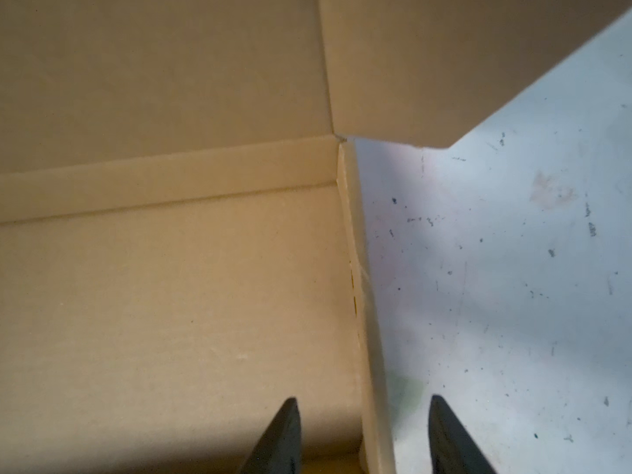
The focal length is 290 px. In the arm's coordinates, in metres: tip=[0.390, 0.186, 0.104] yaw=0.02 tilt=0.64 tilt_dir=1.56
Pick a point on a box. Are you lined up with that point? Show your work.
Box: pixel (153, 283)
Going straight down, the gripper lands at: (354, 359)
Error right in the picture ≈ -0.122 m
Error up in the picture ≈ 0.043 m
Picture right, in the arm's axes = (cos(yaw), sin(yaw)) = (cos(0.02), sin(0.02)) = (1.000, 0.020)
Picture up, in the arm's axes = (-sin(yaw), cos(yaw)) = (-0.020, 1.000)
Move = error right × picture right + error up × picture up = -0.122 × (1.000, 0.020) + 0.043 × (-0.020, 1.000) = (-0.123, 0.041) m
New position = tip + move = (0.390, 0.186) + (-0.123, 0.041) = (0.267, 0.227) m
Distance to move = √((-0.123)² + 0.041²) = 0.130 m
Lined up (within 0.02 m)? 0.130 ≥ 0.02, so no
